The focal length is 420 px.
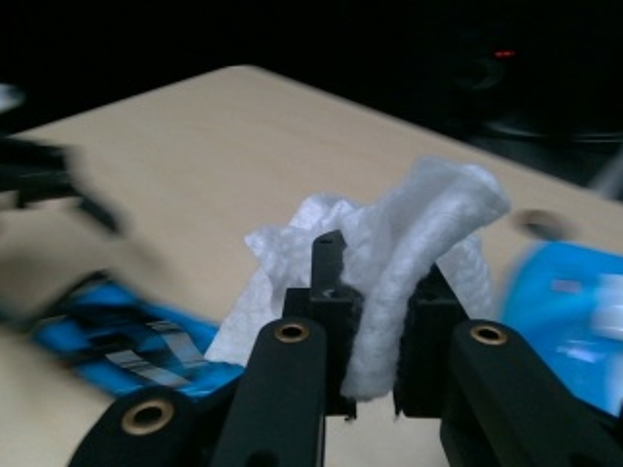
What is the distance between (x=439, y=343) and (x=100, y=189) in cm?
43.4

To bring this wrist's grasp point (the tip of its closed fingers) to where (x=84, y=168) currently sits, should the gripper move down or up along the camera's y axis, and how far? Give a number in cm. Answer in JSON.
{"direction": "up", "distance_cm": 7.8}

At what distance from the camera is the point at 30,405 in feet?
0.854

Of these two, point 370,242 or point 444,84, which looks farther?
point 444,84

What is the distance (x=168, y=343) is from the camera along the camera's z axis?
0.858 feet

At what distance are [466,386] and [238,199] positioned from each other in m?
0.370

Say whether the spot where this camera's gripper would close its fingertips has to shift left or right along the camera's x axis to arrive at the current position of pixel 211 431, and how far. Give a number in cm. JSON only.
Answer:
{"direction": "left", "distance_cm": 2.6}

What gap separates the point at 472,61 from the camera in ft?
5.579

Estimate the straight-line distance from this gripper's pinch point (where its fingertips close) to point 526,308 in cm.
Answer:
17.1

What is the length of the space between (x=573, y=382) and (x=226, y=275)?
0.242 metres

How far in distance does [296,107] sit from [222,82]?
14.7 cm

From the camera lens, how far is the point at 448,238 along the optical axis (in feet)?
0.269

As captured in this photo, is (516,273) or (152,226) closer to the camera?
(516,273)

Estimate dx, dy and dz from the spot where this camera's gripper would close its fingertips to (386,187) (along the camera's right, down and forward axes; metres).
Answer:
(0.064, -0.053, 0.316)

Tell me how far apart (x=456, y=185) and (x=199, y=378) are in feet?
0.694

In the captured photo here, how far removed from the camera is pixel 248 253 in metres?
0.358

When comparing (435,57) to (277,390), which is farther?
(435,57)

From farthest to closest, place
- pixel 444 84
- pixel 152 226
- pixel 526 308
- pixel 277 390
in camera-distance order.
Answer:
pixel 444 84 → pixel 152 226 → pixel 526 308 → pixel 277 390

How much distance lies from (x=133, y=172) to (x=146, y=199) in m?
0.059

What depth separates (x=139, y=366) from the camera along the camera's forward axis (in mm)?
252

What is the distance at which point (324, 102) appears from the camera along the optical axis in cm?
58.9

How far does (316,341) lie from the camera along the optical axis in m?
0.067

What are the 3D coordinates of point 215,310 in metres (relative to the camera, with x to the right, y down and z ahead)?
(-0.071, 0.056, 0.313)

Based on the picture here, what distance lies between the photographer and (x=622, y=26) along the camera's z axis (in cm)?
137.4

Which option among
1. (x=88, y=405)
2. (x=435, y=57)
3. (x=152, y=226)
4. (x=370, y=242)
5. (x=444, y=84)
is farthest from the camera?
(x=444, y=84)

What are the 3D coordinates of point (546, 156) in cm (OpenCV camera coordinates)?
(102.6, -33.7, 181.5)

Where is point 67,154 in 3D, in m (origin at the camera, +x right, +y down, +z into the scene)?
(-0.170, -0.055, 0.297)
